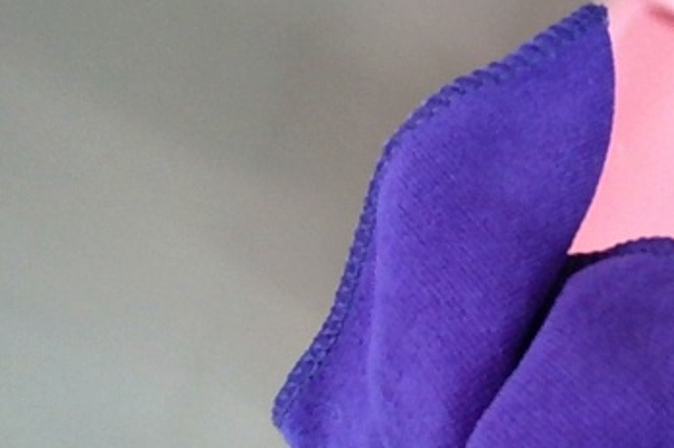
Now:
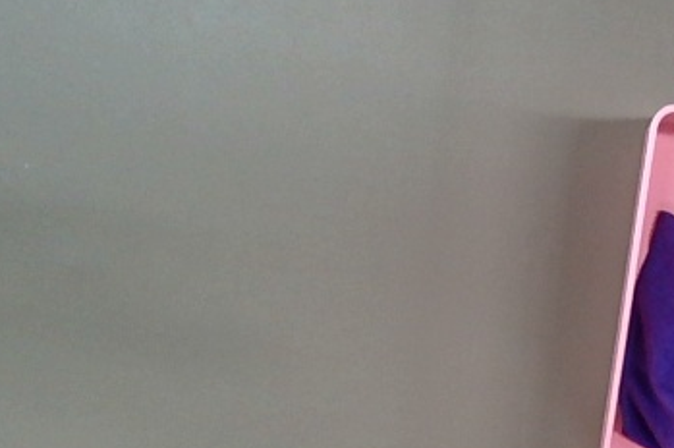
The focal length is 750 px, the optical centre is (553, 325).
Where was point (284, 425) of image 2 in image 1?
[63, 243]
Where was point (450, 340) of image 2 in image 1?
[291, 211]
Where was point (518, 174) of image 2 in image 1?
[432, 10]
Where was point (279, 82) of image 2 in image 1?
out of view
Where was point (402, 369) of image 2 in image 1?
[222, 226]
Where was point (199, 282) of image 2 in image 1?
out of view
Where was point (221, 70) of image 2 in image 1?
out of view
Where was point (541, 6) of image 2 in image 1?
out of view
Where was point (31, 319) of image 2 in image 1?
out of view
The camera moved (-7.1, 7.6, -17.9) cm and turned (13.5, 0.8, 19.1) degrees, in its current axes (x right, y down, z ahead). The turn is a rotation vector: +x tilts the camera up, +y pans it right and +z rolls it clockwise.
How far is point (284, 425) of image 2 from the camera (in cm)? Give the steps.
Match in image 1: (63, 243)
Lens distortion: small
Corrected for the turn = (63, 243) rotated by (-13.5, -0.8, -19.1) degrees = (64, 591)
Shift in x = 64 - 284 = -220 px
Pixels from centre = 64 - 553 = -489 px
Depth = (focal length · move right - pixels from centre · move ahead) / shift = (750 · (-7.1) - (-489) · (-17.9)) / (-220) = (-5325 - 8753.1) / (-220) = -14078.1 / (-220) = 64.0 cm
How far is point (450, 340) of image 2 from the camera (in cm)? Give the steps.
Match in image 1: (291, 211)
Lens distortion: small
Corrected for the turn = (291, 211) rotated by (-13.5, -0.8, -19.1) degrees = (284, 480)
Shift in x = 284 - 450 = -166 px
Pixels from centre = 284 - 553 = -269 px
Depth = (focal length · move right - pixels from centre · move ahead) / shift = (750 · (-7.1) - (-269) · (-17.9)) / (-166) = (-5325 - 4815.1) / (-166) = -10140.1 / (-166) = 61.1 cm
